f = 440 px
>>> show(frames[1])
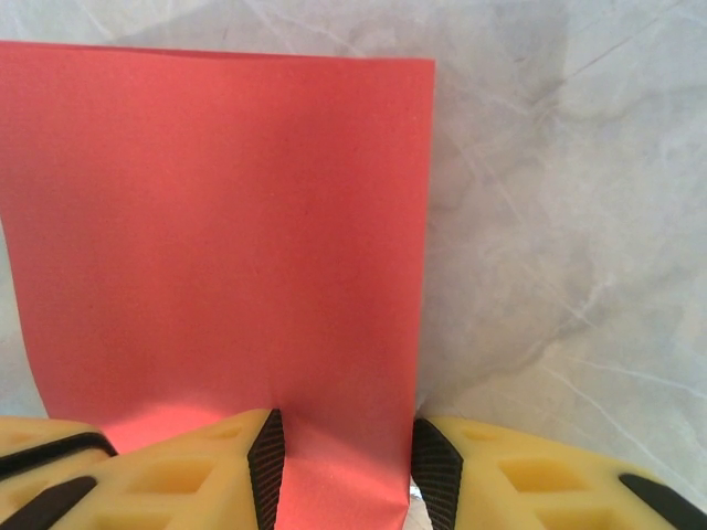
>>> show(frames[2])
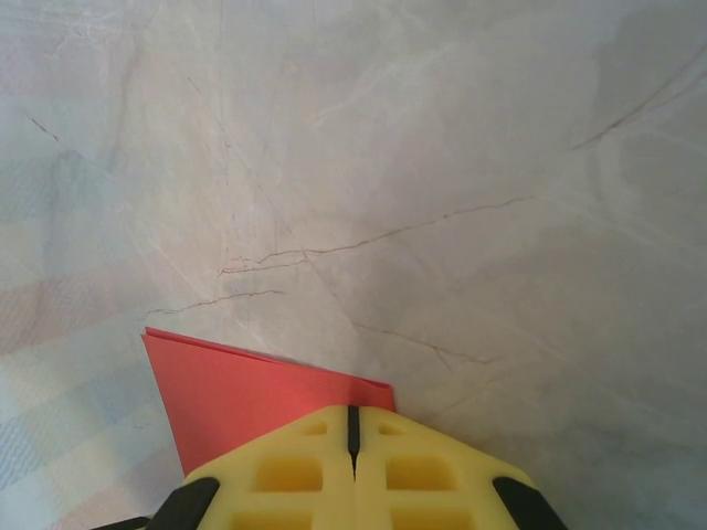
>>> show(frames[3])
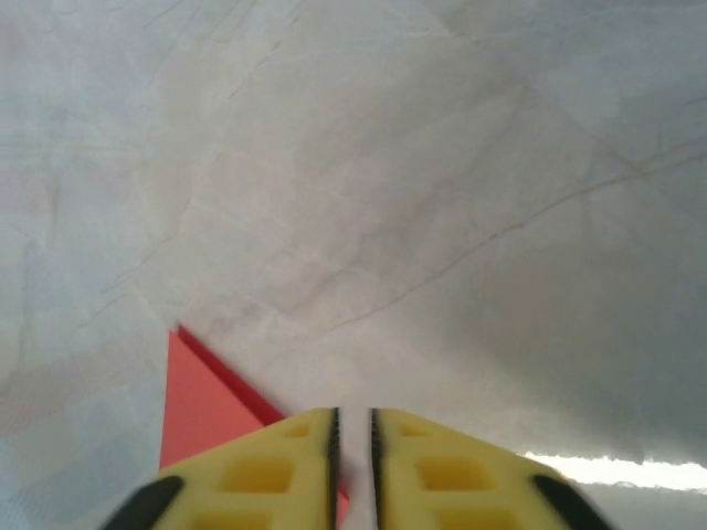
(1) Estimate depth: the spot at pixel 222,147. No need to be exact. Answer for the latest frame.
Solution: 5 in
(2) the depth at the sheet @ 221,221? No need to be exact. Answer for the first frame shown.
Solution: 3 in
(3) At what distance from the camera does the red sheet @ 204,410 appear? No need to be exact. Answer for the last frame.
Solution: 7 in
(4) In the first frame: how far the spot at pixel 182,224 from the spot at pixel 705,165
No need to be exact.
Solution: 3 in
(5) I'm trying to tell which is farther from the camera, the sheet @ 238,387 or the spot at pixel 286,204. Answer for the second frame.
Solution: The sheet @ 238,387
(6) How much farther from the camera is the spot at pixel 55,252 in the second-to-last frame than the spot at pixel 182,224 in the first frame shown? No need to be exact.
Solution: 3 in
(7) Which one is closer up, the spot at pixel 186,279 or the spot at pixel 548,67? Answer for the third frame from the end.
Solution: The spot at pixel 548,67
